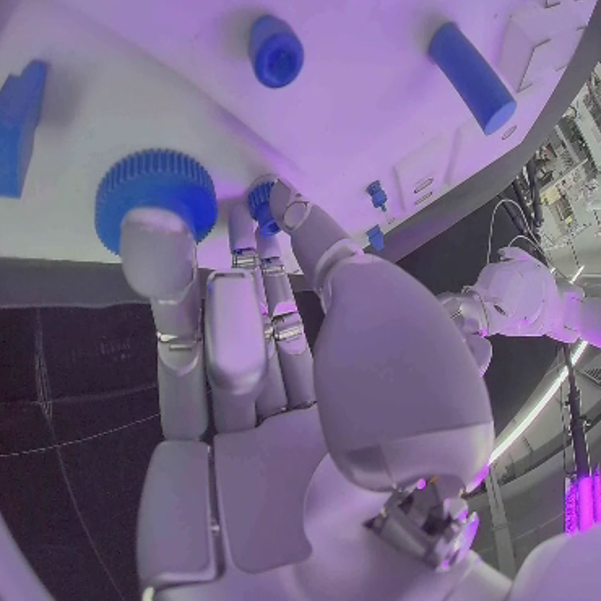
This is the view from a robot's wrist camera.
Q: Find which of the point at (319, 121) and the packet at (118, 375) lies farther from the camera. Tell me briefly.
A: I can't find the packet in this picture.
